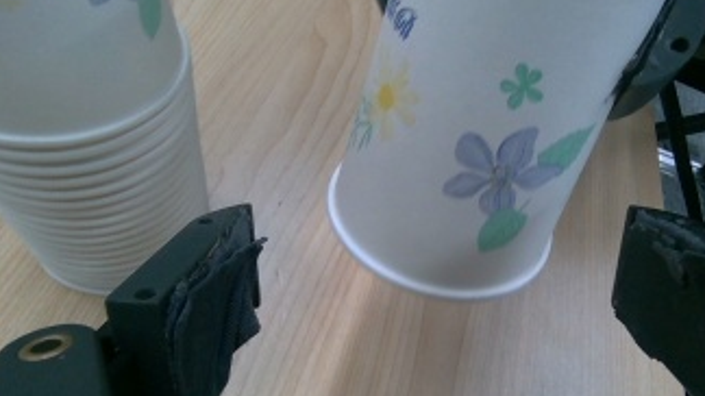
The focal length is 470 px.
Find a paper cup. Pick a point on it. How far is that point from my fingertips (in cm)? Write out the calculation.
Where the fingertips would meet: pixel (429, 258), depth ≈ 11.4 cm
Paper cup: pixel (510, 42), depth ≈ 9.2 cm
Forward = object depth - fingertip depth = 9.2 - 11.4 = -2.2 cm
Right of the fingertips ≈ 1.4 cm
Down from the fingertips ≈ -4.4 cm
Total distance = sqrt(forward^2 + right^2 + down^2) = sqrt((-2.2)^2 + 1.4^2 + (-4.4)^2) = 5.1 cm
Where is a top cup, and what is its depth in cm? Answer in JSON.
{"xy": [55, 38], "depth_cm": 10.5}
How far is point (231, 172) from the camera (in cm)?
24.2
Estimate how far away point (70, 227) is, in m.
0.153
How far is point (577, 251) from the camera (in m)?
0.268
